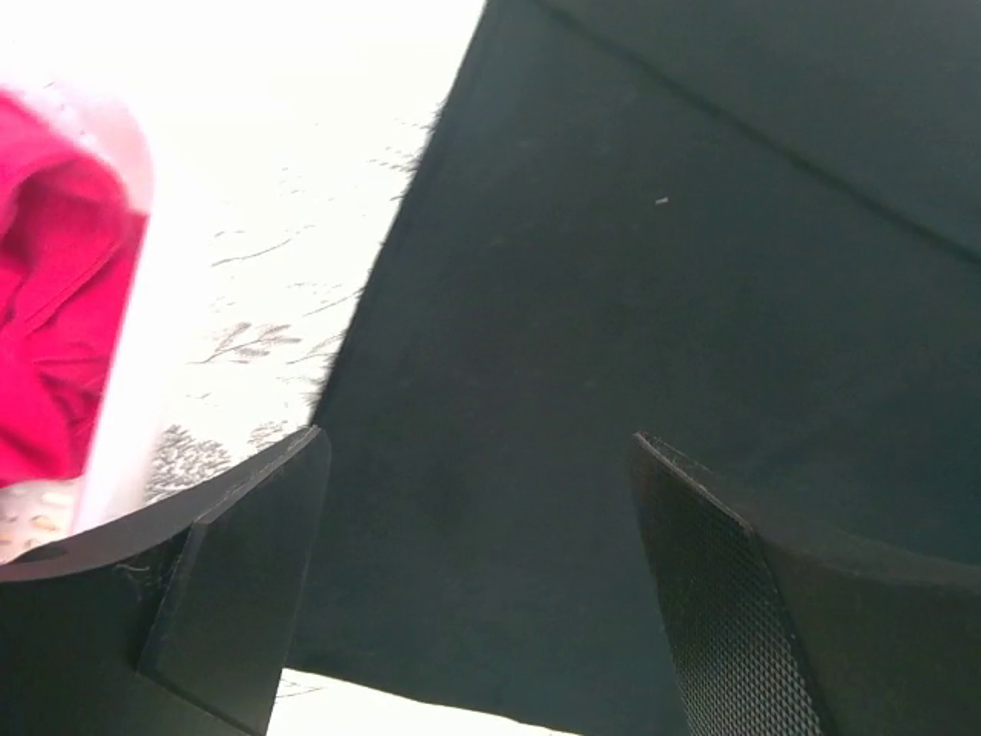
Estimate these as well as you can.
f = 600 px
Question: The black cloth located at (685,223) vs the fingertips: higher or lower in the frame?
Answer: In the frame, the black cloth located at (685,223) appears higher than the fingertips.

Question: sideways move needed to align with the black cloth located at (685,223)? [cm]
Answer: To line the gripper up with the black cloth located at (685,223), it needs to move 9.0 cm right.

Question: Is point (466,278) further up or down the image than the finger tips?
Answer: Point (466,278) is further up in the image.

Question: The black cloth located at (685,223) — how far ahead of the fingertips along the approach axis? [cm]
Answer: In the gripper's forward direction, the gap from the tips to the black cloth located at (685,223) measures 13.4 cm.

